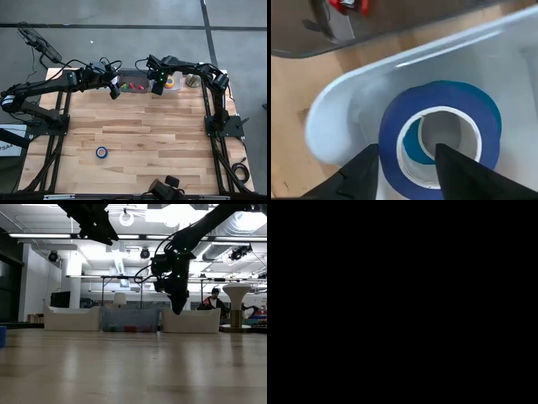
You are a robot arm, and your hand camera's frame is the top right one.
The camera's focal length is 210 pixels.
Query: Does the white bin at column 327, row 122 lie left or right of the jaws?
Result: left
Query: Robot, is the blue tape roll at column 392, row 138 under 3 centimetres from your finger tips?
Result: yes
